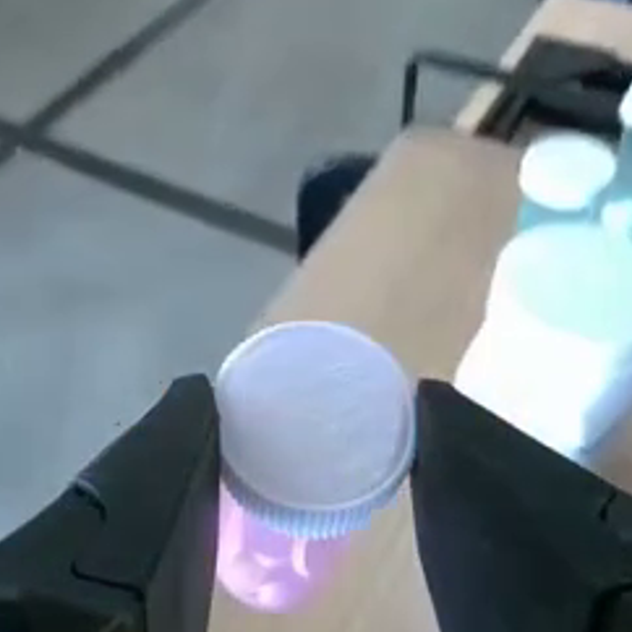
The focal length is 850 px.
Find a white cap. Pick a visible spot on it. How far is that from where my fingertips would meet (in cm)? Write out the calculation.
Where the fingertips would meet: at (330, 424), depth ≈ 11.0 cm
White cap: at (312, 385), depth ≈ 10.7 cm
Ahead = object depth − fingertip depth = 10.7 − 11.0 = -0.3 cm
Right of the fingertips ≈ -0.3 cm
Down from the fingertips ≈ -0.5 cm
Distance = √(ahead² + right² + down²) = √((-0.3)² + (-0.3)² + (-0.5)²) = 0.7 cm
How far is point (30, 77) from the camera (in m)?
2.19
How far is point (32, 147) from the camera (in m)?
1.98
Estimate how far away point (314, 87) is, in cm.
205.4
